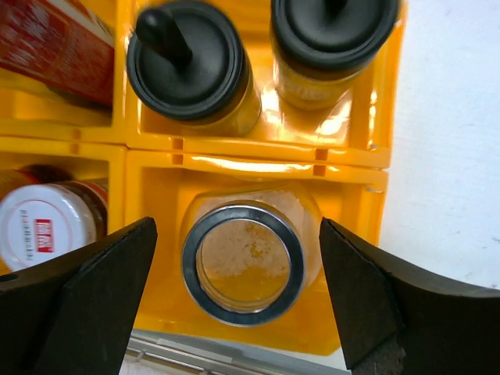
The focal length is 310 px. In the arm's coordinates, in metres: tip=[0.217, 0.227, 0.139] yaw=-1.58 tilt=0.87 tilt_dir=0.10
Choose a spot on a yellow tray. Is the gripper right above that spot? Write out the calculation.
Yellow tray: pixel (164, 180)
Going straight down, the gripper lands at: (237, 226)
Gap right in the image: about -0.069 m
Gap up in the image: about 0.023 m
Image right, in the arm's axes = (cos(yaw), sin(yaw)) = (cos(-1.58), sin(-1.58)) = (-0.009, -1.000)
Image up, in the arm's axes = (-sin(yaw), cos(yaw)) = (1.000, -0.009)
Move = gap right * image right + gap up * image up = -0.069 * (-0.009, -1.000) + 0.023 * (1.000, -0.009) = (0.024, 0.069) m
Goal = tip + move = (0.217, 0.227) + (0.024, 0.069) = (0.241, 0.296) m
Length of the move = sqrt(0.024^2 + 0.069^2) = 0.073 m
Lined up (within 0.02 m)? 0.073 >= 0.02, so no
